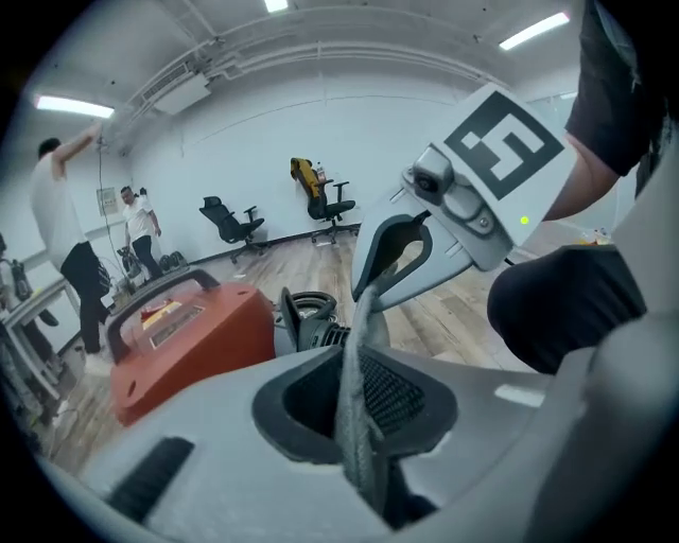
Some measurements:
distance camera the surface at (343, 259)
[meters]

Maybe 1.450 m.

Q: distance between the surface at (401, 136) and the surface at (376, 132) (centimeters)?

About 44.1 cm.

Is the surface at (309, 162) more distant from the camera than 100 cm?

Yes.

